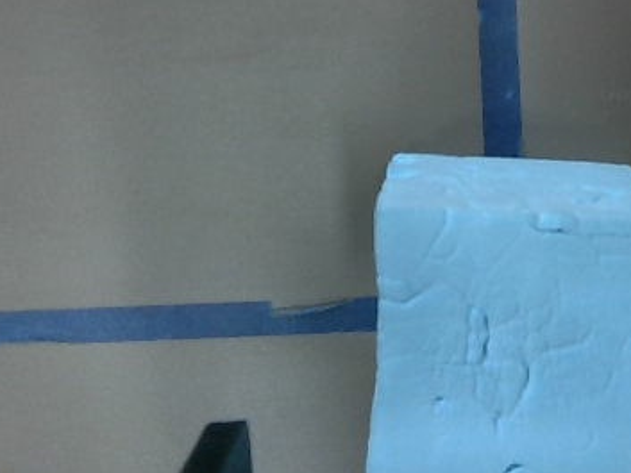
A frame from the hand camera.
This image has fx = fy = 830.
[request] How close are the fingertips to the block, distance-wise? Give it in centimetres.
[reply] My estimate: 3.3 centimetres.
